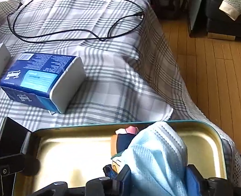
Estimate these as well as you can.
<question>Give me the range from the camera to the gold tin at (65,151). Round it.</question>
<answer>0.32 m</answer>
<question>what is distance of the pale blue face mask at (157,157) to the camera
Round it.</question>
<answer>0.13 m</answer>
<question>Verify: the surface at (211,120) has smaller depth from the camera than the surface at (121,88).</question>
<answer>no</answer>
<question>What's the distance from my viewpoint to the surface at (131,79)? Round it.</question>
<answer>0.41 m</answer>
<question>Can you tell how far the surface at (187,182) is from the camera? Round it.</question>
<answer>0.11 m</answer>
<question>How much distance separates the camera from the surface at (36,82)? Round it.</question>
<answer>0.35 m</answer>
